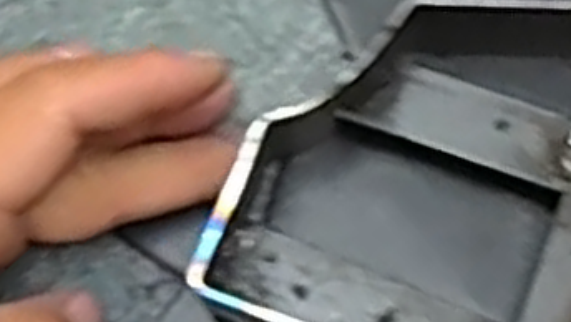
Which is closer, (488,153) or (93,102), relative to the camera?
(93,102)

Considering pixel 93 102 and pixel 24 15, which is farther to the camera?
pixel 24 15

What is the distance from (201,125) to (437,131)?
0.197 ft

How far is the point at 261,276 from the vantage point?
284 mm

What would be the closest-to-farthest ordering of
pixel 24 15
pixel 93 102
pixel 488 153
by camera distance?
pixel 93 102
pixel 488 153
pixel 24 15

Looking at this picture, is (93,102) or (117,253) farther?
(117,253)

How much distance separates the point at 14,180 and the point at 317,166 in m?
0.084

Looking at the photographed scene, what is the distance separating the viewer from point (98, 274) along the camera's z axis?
0.307 metres

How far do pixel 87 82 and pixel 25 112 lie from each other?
0.047ft

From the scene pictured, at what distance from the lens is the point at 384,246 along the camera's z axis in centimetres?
30.5

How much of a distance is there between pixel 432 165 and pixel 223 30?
0.223 feet

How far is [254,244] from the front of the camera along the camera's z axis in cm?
28.6

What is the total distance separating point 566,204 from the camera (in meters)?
0.285

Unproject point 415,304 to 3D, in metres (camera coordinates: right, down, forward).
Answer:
(0.031, 0.034, 0.279)

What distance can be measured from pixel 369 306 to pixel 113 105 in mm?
75

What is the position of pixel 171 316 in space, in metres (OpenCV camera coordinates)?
(-0.028, 0.039, 0.302)

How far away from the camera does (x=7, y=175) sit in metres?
0.256

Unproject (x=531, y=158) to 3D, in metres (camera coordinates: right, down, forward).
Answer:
(0.061, -0.001, 0.290)

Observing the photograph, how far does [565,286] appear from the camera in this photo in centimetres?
27.9

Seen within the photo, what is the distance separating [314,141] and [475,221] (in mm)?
46

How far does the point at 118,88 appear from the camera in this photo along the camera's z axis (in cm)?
26.4

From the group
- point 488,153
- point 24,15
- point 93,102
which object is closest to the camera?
point 93,102

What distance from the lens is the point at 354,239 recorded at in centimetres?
30.6
